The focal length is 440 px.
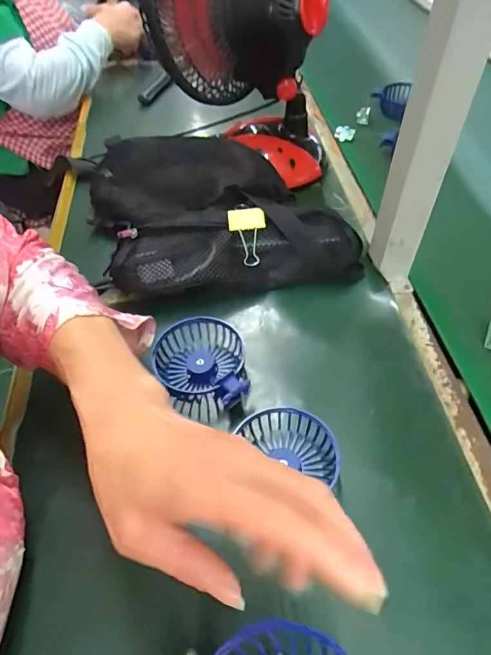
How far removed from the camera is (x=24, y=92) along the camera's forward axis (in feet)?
2.429

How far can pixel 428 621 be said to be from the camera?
0.994 feet

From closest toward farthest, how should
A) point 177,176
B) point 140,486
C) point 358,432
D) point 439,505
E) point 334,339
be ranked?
point 140,486, point 439,505, point 358,432, point 334,339, point 177,176

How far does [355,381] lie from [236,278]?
0.562 ft

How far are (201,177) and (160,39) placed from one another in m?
0.153

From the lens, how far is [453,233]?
60.5 centimetres

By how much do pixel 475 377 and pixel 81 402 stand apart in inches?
15.17

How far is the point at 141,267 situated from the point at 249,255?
0.387 ft

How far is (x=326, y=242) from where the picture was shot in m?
0.491

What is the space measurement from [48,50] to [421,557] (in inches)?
36.43

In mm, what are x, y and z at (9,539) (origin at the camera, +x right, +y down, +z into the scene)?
(-156, 140, 291)

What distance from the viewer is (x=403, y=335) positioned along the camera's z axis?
1.459 feet

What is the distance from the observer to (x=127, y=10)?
88.6 centimetres

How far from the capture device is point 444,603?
308 mm

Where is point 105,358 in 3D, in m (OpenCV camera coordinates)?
(-0.092, 0.020, 0.290)

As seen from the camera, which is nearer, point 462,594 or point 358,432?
point 462,594

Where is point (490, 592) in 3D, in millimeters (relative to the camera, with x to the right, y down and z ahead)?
(173, 187, 311)

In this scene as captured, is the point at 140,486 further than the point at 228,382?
No

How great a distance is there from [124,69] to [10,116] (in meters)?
0.271

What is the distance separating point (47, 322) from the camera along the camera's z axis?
0.313 meters

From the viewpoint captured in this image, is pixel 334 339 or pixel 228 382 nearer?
pixel 228 382

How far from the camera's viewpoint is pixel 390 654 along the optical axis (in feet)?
0.960

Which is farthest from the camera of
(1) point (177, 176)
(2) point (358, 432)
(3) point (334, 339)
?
(1) point (177, 176)
